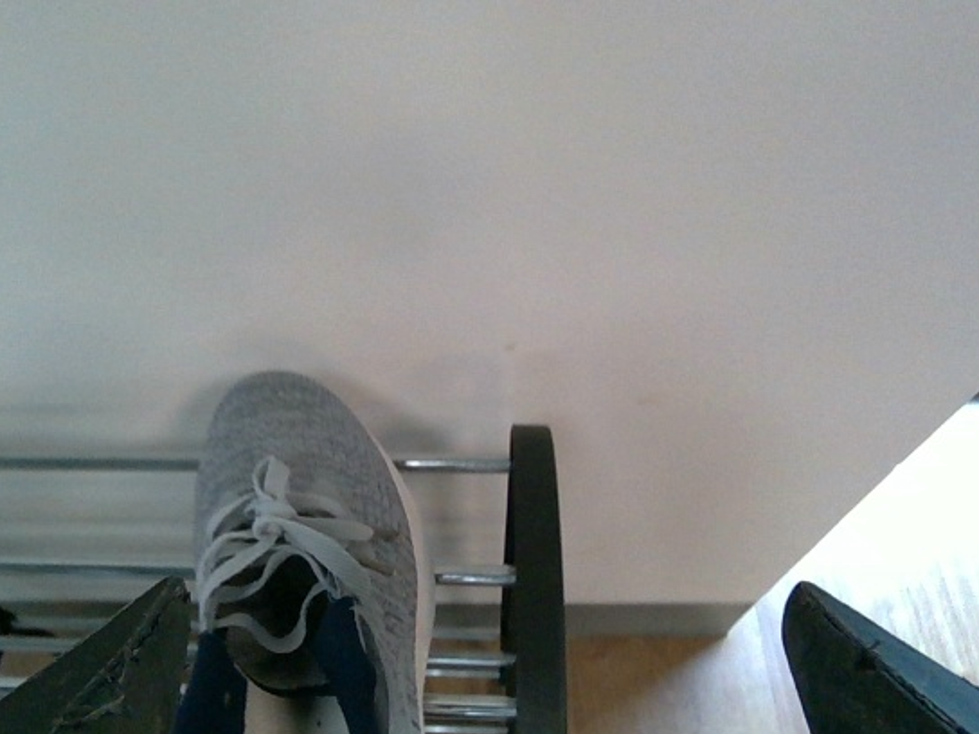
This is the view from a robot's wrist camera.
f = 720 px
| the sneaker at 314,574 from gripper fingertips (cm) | 14 |
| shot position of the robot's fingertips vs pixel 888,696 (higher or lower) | higher |
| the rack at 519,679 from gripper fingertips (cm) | 16 |
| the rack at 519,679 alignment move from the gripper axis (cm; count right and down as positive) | (2, 12) |
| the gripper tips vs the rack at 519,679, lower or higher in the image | higher |
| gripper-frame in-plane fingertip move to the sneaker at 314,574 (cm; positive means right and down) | (-5, 9) |
